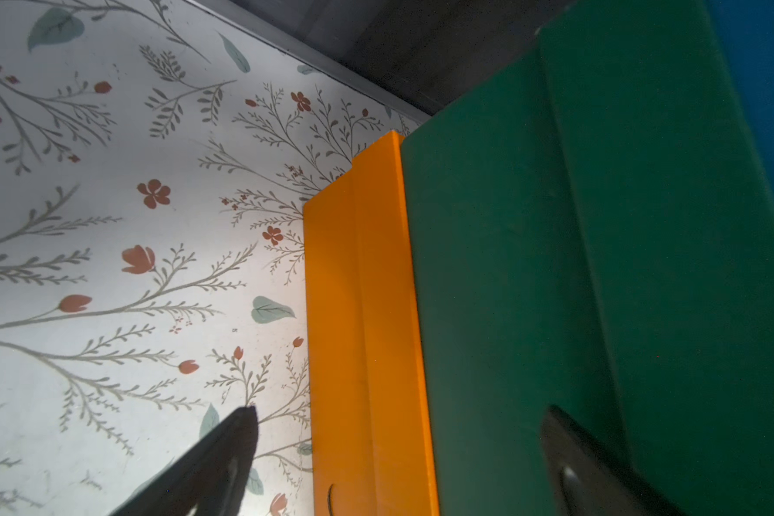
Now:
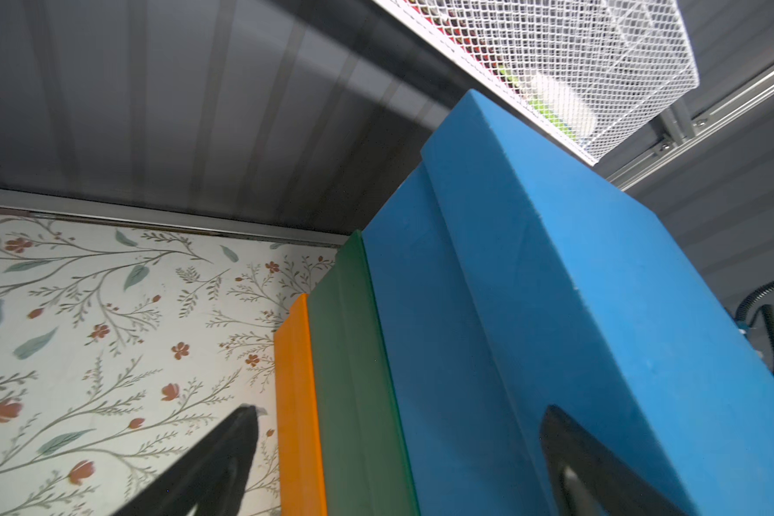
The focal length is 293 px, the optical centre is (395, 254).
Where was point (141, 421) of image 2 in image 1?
[85, 301]
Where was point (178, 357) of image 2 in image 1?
[151, 204]
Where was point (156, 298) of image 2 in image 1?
[101, 87]
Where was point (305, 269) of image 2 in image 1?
[345, 121]
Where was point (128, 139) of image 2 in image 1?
out of view
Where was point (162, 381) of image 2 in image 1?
[123, 240]
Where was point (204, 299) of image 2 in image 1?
[195, 117]
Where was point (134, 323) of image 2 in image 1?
[58, 121]
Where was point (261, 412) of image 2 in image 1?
[286, 312]
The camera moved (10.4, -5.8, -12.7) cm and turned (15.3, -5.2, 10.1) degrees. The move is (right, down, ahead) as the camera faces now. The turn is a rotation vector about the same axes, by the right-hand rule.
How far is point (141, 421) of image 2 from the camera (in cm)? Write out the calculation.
Match in image 1: (85, 301)
Lens distortion: small, but non-square pixels can throw off triangulation
Estimated depth ≈ 27.6 cm
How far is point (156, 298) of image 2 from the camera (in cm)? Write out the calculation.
Match in image 1: (101, 87)
Lens distortion: small, but non-square pixels can throw off triangulation
Estimated depth ≈ 32.9 cm
